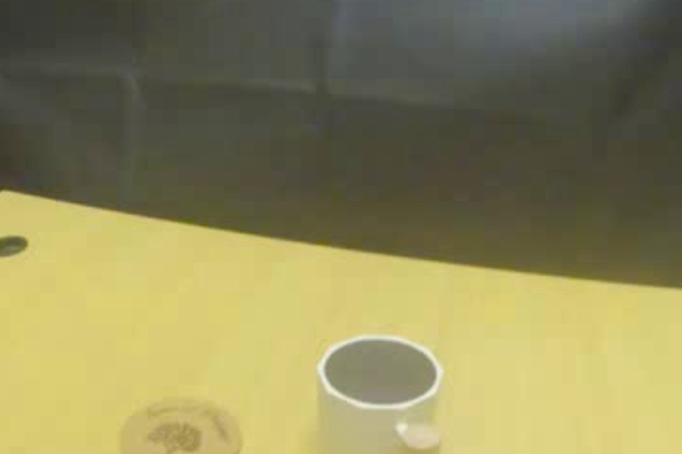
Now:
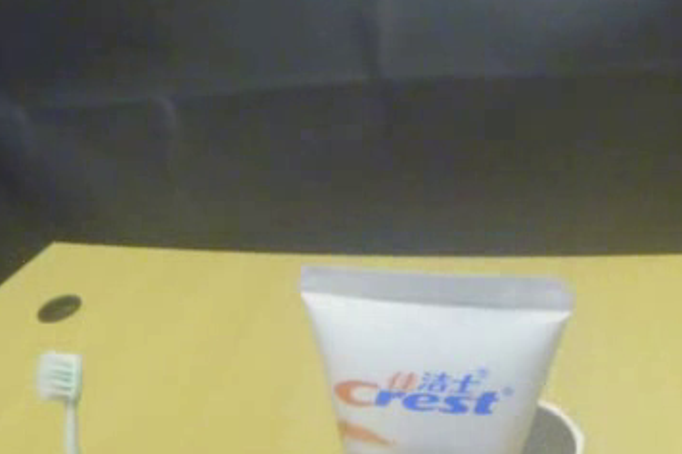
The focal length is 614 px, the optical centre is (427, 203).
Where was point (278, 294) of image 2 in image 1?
[204, 261]
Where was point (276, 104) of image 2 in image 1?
[228, 100]
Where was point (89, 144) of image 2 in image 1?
[50, 109]
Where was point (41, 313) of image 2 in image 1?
out of view
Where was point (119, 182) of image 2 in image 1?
[70, 148]
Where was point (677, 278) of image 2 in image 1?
[541, 291]
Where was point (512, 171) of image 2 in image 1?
[417, 186]
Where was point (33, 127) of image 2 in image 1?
[2, 84]
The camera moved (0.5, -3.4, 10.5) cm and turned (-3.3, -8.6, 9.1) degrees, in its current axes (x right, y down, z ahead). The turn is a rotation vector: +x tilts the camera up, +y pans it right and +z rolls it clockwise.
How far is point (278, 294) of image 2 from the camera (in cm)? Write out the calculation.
In image 1: (204, 261)
Lens distortion: too large to triangulate
Estimated depth ≈ 57.1 cm
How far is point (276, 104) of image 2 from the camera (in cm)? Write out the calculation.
In image 1: (228, 100)
Lens distortion: too large to triangulate
Estimated depth ≈ 67.3 cm
